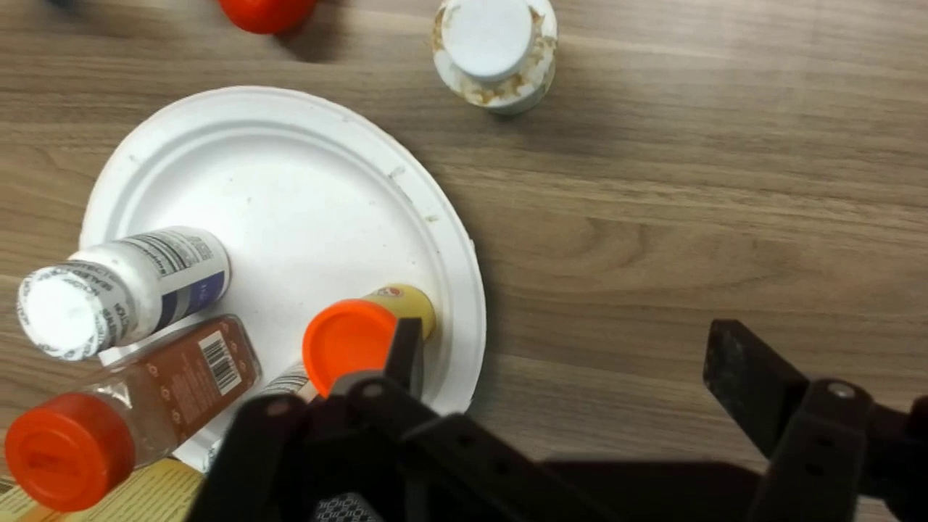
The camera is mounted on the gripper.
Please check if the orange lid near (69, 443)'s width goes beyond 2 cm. yes
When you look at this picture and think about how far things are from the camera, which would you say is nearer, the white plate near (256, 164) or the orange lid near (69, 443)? The nearer one is the orange lid.
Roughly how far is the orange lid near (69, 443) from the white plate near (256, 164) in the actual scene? I get 0.144 m.
